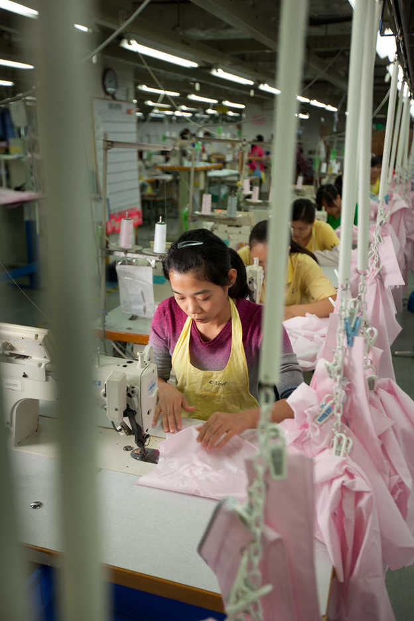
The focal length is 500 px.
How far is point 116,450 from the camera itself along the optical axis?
5.47 ft

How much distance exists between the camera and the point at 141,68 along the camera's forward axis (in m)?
9.33

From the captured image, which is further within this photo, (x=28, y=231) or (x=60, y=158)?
(x=28, y=231)

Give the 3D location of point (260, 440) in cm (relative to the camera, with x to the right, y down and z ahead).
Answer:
(6, 15, 59)

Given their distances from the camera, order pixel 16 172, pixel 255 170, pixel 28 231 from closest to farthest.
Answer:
pixel 28 231, pixel 16 172, pixel 255 170

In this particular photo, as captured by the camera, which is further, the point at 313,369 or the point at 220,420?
the point at 313,369

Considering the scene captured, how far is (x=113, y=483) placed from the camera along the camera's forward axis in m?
1.49

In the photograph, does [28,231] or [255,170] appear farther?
[255,170]

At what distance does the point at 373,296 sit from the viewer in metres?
2.08

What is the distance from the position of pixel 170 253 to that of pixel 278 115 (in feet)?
4.49

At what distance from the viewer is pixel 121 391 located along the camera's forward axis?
157 cm

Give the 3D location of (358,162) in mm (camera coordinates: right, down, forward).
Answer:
(407, -399, 1334)

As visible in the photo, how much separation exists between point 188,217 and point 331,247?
1345 mm

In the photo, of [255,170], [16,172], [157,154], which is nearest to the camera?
[16,172]

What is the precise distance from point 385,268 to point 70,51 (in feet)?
7.01

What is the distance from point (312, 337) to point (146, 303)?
983 mm

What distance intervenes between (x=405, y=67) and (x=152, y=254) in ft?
6.76

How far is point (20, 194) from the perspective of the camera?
6.68m

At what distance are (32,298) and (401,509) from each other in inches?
199

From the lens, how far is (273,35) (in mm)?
6098

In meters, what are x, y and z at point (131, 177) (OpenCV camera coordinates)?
(-1.24, -2.18, 8.15)

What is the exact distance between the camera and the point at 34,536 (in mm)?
1273

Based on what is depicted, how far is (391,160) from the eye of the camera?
3.14 metres
